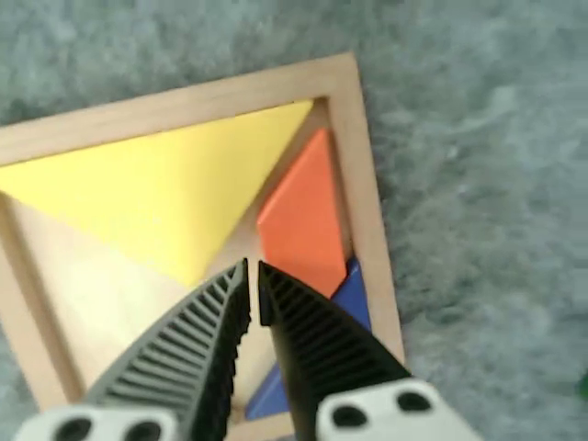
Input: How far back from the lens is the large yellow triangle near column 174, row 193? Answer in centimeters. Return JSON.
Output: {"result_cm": 12.2}
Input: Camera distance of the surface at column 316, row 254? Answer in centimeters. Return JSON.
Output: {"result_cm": 13.1}
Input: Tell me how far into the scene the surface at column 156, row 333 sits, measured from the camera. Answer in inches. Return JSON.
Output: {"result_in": 3.7}
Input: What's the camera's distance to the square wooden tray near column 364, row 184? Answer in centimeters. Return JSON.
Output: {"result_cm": 12.9}
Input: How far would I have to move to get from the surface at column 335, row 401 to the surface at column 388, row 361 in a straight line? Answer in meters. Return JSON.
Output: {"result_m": 0.018}
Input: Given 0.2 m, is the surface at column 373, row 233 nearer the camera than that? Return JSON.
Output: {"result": true}
